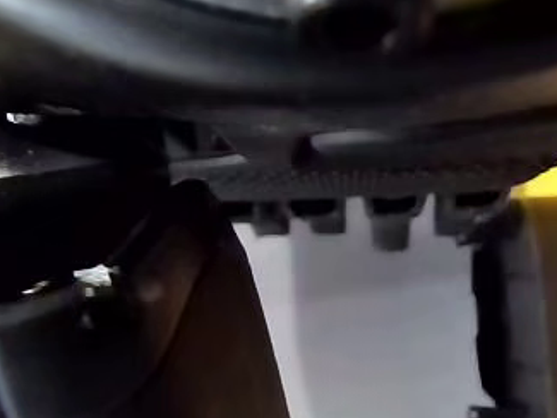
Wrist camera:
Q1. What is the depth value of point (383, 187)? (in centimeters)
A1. 8.3 cm

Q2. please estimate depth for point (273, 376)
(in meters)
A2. 0.082 m

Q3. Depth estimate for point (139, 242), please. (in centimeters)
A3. 6.3 cm

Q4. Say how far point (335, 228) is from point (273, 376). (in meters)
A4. 0.041 m

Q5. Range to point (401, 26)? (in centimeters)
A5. 5.2 cm

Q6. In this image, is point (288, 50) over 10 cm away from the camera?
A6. no

